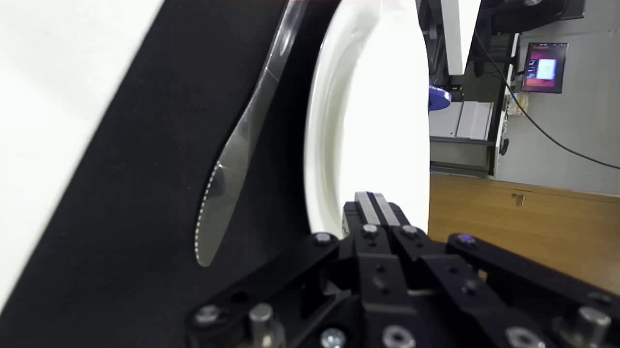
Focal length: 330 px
Relative to the camera, the surface at (550, 15) sits at a depth of 2466 mm.
The surface at (38, 129) and the surface at (538, 168) differ in depth, and the closer of them is the surface at (38, 129).
Straight-line distance, the surface at (550, 15) to the surface at (601, 206): 1803 mm.
The range from the camera to the surface at (175, 57) is 130 mm.
